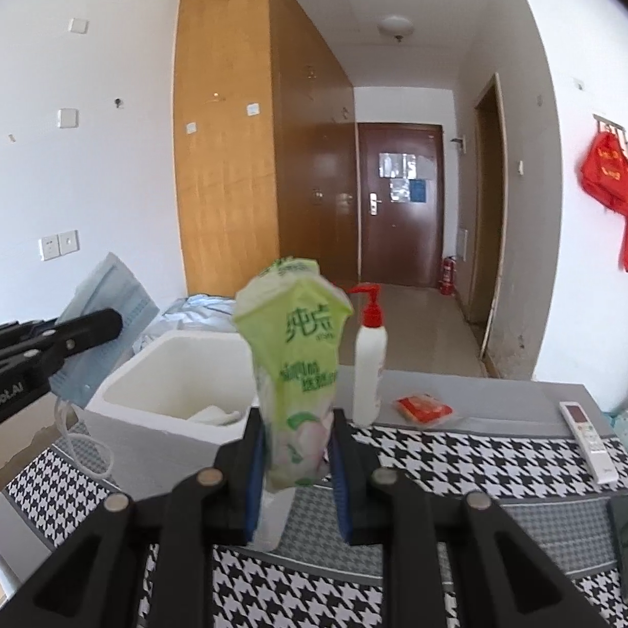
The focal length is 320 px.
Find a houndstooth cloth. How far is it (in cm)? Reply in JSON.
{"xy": [475, 460], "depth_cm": 34.4}
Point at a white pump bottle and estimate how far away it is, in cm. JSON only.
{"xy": [370, 367], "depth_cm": 39.5}
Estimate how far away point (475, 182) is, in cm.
222.2
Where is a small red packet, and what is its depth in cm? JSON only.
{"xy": [424, 410], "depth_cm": 42.2}
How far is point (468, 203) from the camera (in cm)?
255.2
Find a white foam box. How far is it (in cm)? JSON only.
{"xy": [172, 383], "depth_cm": 35.5}
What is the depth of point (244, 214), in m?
1.427
